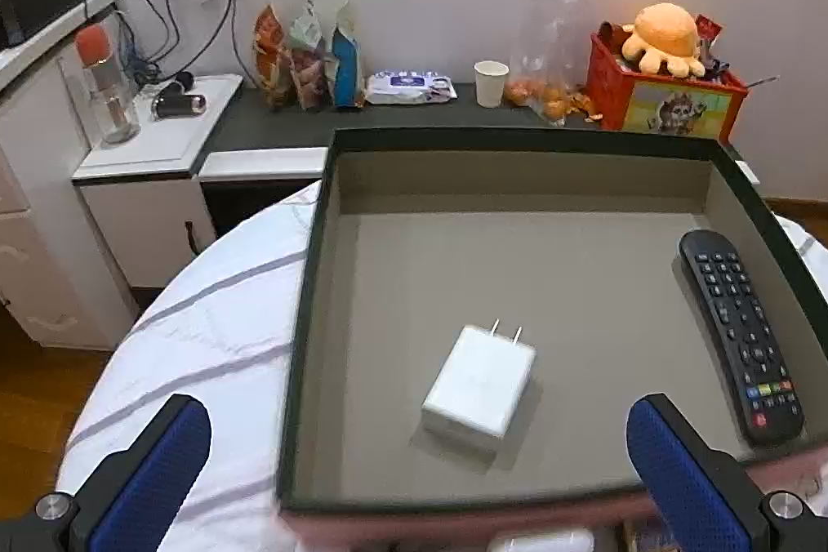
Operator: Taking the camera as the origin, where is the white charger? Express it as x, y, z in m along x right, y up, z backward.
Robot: 0.030, -0.063, -0.221
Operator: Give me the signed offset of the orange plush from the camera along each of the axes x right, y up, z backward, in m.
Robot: 0.514, 0.449, -0.872
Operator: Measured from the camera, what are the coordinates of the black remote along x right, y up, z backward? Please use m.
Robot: 0.190, -0.049, -0.246
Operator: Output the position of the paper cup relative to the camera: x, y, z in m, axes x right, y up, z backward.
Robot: 0.164, 0.366, -1.041
